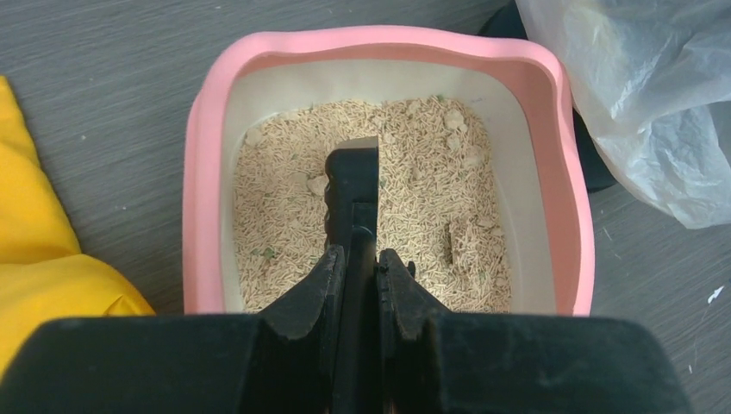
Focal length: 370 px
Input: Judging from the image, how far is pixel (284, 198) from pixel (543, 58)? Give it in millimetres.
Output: 222
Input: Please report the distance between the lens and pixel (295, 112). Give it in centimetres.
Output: 34.1
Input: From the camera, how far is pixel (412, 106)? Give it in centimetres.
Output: 35.1
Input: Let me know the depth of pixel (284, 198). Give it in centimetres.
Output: 32.6
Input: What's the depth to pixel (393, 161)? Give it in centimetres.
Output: 35.8
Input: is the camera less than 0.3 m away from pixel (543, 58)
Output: Yes
